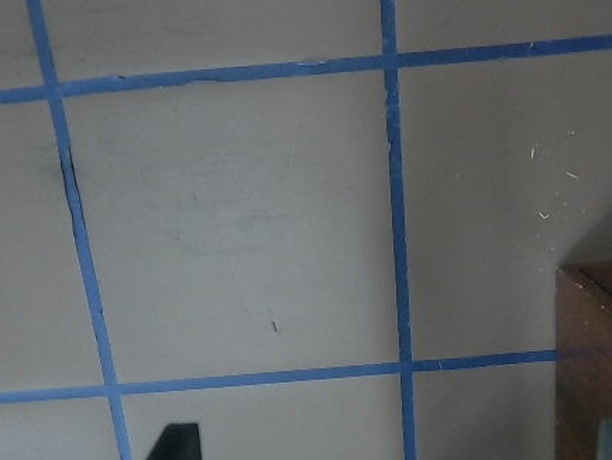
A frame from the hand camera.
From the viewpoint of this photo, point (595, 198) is 0.48 m away.
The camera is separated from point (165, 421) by 0.53 m.
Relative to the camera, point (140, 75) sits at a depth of 0.48 m.
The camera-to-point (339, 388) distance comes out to 0.52 m.
